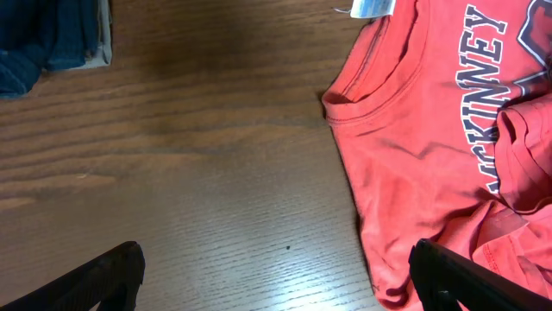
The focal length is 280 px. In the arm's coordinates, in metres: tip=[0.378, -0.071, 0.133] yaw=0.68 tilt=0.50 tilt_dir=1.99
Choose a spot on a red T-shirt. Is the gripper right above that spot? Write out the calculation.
Red T-shirt: at (445, 64)
Where the gripper would land: (252, 198)
Error right in the image ≈ 0.175 m
Error up in the image ≈ 0.122 m
Image right, in the arm's axes = (cos(yaw), sin(yaw)) = (cos(0.68), sin(0.68)) = (0.778, 0.629)
Image up, in the arm's axes = (-sin(yaw), cos(yaw)) = (-0.629, 0.778)
Move = error right * image right + error up * image up = 0.175 * (0.778, 0.629) + 0.122 * (-0.629, 0.778) = (0.059, 0.205) m
New position = tip + move = (0.378, -0.071) + (0.059, 0.205) = (0.437, 0.134) m
Distance to move = sqrt(0.059^2 + 0.205^2) = 0.213 m
Lined up (within 0.02 m)? 0.213 >= 0.02, so no
